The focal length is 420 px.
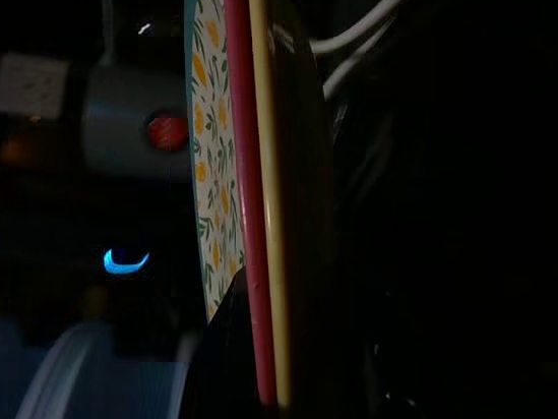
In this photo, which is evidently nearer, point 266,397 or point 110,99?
point 266,397

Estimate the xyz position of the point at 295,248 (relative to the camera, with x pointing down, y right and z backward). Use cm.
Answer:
(0.6, 0.3, -6.4)

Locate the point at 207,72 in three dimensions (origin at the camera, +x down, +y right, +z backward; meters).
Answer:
(-0.053, -0.028, -0.159)

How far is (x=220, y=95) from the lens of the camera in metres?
0.152

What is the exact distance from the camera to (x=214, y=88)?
15.6cm

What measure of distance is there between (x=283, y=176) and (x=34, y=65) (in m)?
0.569

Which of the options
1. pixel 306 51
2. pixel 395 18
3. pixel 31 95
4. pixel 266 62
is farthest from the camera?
pixel 31 95

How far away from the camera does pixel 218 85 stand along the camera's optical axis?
0.153 metres

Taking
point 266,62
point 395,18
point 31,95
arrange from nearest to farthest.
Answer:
point 266,62 → point 395,18 → point 31,95

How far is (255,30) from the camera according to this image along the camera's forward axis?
0.198 ft

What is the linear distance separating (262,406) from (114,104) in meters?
0.402

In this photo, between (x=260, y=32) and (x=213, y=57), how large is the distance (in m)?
0.094

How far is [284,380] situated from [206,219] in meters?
0.142

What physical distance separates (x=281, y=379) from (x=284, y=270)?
17 mm

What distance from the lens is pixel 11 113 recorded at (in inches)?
19.66

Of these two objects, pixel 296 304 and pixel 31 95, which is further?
pixel 31 95

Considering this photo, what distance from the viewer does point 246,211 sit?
0.061m

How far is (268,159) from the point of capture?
0.060m

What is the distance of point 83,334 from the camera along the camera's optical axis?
34.0 cm

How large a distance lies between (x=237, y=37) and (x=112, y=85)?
394mm

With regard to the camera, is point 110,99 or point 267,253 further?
point 110,99

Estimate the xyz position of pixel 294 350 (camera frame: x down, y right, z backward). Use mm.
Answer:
(21, 2, -62)

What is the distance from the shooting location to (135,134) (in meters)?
0.412
